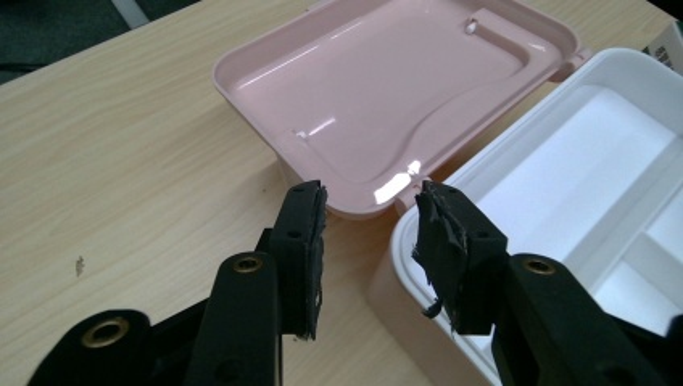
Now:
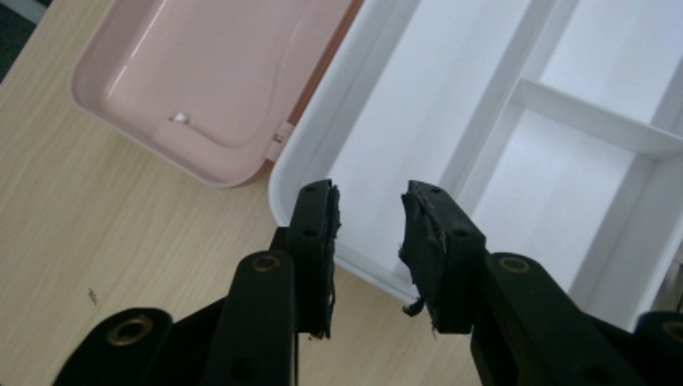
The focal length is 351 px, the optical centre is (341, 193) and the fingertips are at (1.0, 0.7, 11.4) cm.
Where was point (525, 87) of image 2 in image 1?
[640, 241]
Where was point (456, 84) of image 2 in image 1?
[568, 214]
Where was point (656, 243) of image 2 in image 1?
out of view
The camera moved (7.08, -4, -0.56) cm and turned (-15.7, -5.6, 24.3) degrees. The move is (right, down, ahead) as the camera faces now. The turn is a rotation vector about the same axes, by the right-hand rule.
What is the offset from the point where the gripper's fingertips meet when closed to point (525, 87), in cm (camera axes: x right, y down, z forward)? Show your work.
Same point in image 1: (640, 241)
Lens distortion: small
Corrected for the turn = (640, 241) rotated by (15.7, 5.6, -24.3) degrees = (693, -9)
Disparity in x = 693 − 525 = 168 px
Pixels from centre = 693 − 341 = 352 px
Depth = (focal length × move right − pixels from centre × move ahead) ÷ disparity = (351 × 7.08 − 352 × (-0.56)) ÷ 168 = (2485.08 − (-197.12)) ÷ 168 = 2682.2 ÷ 168 = 16.0 cm
Right of the camera = (x − centre x) × depth ÷ focal length = (525 − 341) × 16.0 ÷ 351 = 8.4 cm
Down from the camera = (y − centre y) × depth ÷ focal length = (87 − 193) × 16.0 ÷ 351 = -4.8 cm
From the fingertips = (right, down, depth) − fingertips = (8.4, -4.8, 16.0) − (1.0, 0.7, 11.4) = (7.4, -5.5, 4.6) cm
Would closing now pinch that exact spot? no
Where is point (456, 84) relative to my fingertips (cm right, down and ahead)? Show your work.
Same point in image 1: (568, 214)
Lens distortion: small
Corrected for the turn = (568, 214) rotated by (15.7, 5.6, -24.3) degrees = (601, -1)
Disparity in x = 601 − 456 = 145 px
Pixels from centre = 601 − 341 = 260 px
Depth = (focal length × move right − pixels from centre × move ahead) ÷ disparity = (351 × 7.08 − 260 × (-0.56)) ÷ 145 = (2485.08 − (-145.6)) ÷ 145 = 2630.68 ÷ 145 = 18.1 cm
Right of the camera = (x − centre x) × depth ÷ focal length = (456 − 341) × 18.1 ÷ 351 = 5.9 cm
Down from the camera = (y − centre y) × depth ÷ focal length = (84 − 193) × 18.1 ÷ 351 = -5.6 cm
From the fingertips = (right, down, depth) − fingertips = (5.9, -5.6, 18.1) − (1.0, 0.7, 11.4) = (4.9, -6.3, 6.7) cm
Would closing now pinch that exact spot? no
